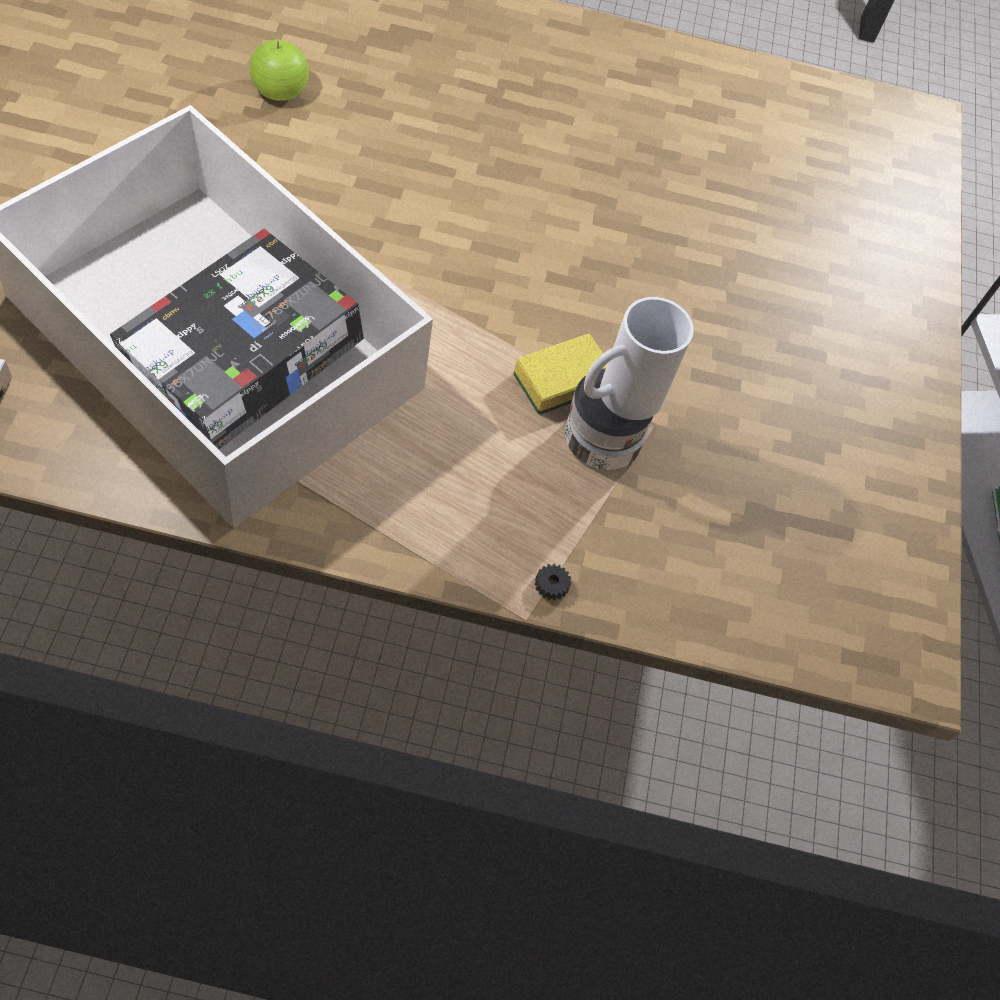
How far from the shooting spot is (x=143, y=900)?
107.8 cm

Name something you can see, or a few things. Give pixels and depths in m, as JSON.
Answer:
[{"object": "sponge", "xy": [556, 372], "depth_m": 1.262}, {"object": "box", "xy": [241, 336], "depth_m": 1.159}]

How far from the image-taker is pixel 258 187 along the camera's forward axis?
1.251 m

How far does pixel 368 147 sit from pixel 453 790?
3.331ft

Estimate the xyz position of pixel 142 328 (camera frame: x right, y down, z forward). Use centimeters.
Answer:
(-35.7, -17.1, 116.5)

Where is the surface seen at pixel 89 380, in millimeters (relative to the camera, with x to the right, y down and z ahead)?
(-427, -124, 1213)

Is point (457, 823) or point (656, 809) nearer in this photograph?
point (457, 823)

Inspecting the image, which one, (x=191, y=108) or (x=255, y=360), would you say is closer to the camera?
(x=255, y=360)

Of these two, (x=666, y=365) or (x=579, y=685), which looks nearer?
(x=666, y=365)

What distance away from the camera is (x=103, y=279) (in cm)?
127.8

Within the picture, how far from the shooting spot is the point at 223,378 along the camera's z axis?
113.3 centimetres

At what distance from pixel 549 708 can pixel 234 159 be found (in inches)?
37.20

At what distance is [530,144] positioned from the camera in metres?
1.473

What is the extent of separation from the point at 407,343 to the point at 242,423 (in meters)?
0.182

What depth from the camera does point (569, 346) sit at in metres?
1.282

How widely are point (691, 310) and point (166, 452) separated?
0.620 metres

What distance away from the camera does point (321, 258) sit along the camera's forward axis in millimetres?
1244

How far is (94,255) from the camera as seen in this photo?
1.293 metres
